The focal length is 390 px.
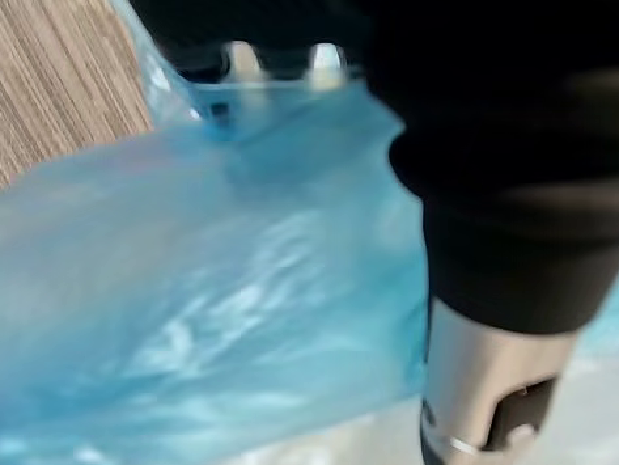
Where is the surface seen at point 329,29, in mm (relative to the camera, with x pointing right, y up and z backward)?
(4, 34, -70)

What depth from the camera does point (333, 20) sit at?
6.8 centimetres

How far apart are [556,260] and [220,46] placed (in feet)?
0.239

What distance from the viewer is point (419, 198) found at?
2.35 inches

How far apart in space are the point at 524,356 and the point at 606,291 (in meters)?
0.016

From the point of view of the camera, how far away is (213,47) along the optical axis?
0.279 ft

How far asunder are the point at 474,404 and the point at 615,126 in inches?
1.75

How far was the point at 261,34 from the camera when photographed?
0.238 ft

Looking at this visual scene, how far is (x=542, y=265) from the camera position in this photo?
0.053 metres

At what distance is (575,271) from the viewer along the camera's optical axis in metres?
0.053

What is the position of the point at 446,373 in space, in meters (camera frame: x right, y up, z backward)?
(0.023, -0.023, -0.062)

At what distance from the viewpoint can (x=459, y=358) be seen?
0.196ft

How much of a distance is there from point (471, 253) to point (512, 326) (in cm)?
1.3

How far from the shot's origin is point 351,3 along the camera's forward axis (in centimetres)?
6.3

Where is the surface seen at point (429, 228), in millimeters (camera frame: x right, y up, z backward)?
(19, 1, -61)

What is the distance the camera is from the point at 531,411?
0.066 meters

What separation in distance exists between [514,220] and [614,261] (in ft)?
0.058
